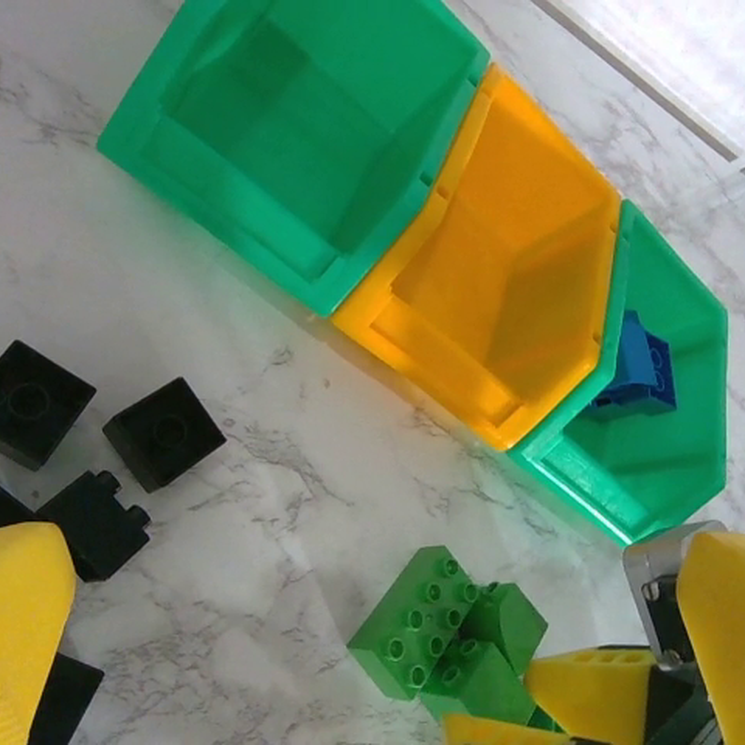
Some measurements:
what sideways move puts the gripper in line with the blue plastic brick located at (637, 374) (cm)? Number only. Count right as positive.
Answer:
15
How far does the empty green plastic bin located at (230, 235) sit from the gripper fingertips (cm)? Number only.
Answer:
20
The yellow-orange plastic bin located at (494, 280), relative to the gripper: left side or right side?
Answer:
right
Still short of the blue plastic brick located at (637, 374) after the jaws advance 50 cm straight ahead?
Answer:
No
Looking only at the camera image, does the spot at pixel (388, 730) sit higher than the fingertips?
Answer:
No
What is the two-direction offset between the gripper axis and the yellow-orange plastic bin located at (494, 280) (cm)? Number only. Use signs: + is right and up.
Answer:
(8, -7)
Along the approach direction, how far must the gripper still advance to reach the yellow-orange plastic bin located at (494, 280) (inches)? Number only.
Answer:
12
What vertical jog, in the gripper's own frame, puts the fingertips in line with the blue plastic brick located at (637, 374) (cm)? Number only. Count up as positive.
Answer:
-10
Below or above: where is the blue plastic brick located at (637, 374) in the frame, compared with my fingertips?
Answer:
Above
